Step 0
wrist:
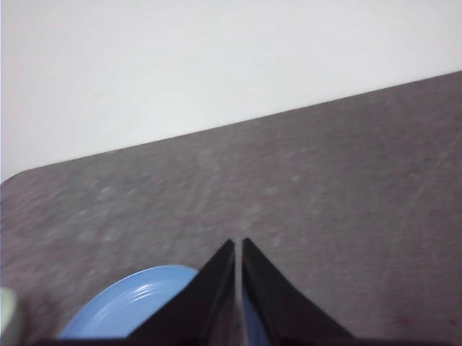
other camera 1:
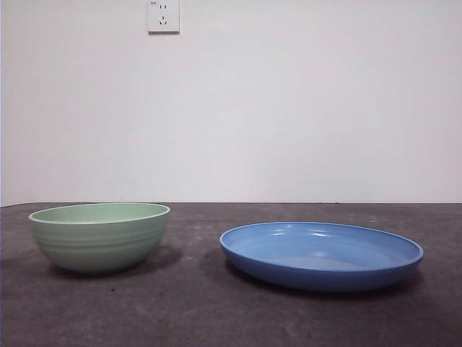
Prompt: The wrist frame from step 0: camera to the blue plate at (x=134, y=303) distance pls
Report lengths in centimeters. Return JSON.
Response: {"result_cm": 39}

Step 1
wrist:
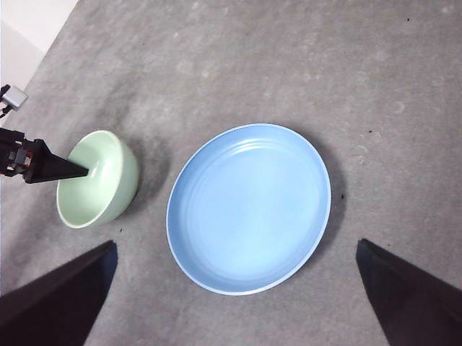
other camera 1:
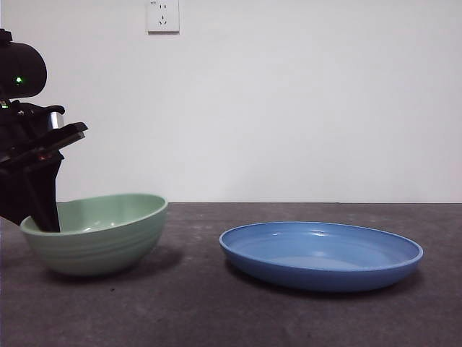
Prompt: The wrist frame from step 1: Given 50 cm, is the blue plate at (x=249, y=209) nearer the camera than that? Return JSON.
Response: {"result": true}

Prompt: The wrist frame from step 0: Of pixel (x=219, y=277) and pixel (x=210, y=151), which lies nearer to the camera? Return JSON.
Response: {"result": "pixel (x=219, y=277)"}

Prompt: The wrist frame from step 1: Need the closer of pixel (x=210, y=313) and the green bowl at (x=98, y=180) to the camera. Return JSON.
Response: {"result": "pixel (x=210, y=313)"}

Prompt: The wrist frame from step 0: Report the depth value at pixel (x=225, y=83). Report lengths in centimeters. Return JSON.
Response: {"result_cm": 73}

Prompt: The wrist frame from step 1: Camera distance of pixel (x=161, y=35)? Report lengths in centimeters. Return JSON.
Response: {"result_cm": 61}

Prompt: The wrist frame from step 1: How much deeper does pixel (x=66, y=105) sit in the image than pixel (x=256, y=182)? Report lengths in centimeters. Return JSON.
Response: {"result_cm": 26}

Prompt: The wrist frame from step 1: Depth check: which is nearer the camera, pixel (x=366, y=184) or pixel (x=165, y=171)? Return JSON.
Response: {"result": "pixel (x=366, y=184)"}

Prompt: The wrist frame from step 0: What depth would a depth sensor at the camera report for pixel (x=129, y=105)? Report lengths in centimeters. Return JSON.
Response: {"result_cm": 79}

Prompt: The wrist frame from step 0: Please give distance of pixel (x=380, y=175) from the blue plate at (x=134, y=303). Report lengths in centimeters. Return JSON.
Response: {"result_cm": 37}

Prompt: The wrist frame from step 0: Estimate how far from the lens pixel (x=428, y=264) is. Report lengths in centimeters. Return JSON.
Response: {"result_cm": 33}

